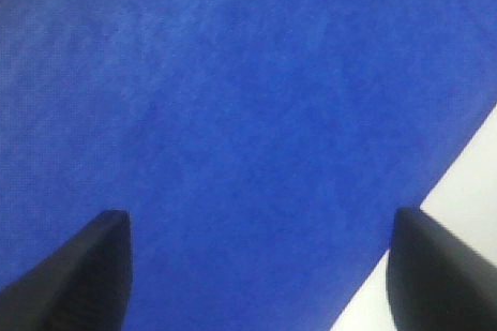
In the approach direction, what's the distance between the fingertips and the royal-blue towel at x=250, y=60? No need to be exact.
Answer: 10 inches
